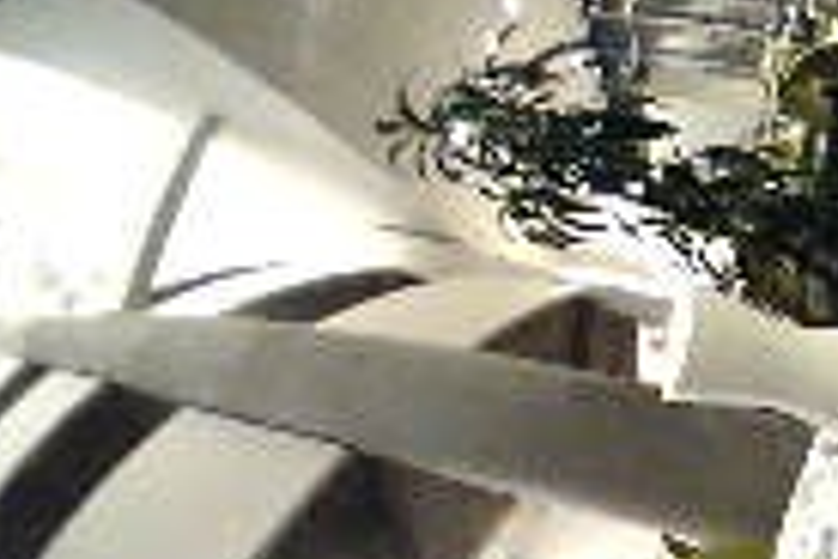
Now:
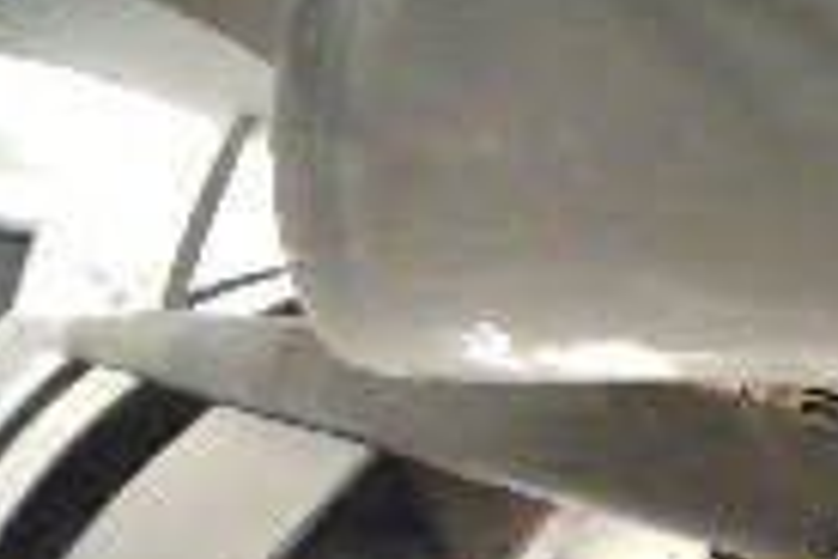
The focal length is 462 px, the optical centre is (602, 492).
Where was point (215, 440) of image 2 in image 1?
[181, 444]
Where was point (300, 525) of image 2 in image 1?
[278, 524]
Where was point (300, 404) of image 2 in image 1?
[268, 404]
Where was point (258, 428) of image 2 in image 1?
[224, 430]
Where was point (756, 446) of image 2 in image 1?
[707, 442]
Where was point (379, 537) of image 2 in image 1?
[352, 537]
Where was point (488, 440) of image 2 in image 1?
[459, 437]
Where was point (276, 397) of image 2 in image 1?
[243, 398]
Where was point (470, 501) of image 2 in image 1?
[436, 499]
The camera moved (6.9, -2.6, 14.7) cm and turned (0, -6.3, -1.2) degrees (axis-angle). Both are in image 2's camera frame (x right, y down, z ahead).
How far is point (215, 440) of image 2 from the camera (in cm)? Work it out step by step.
Match in image 1: (181, 444)
Lens distortion: too large to triangulate
Depth by eye ≈ 202.4 cm
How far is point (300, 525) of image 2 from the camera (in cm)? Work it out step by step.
Match in image 1: (278, 524)
Lens distortion: too large to triangulate
Depth by eye ≈ 168.8 cm
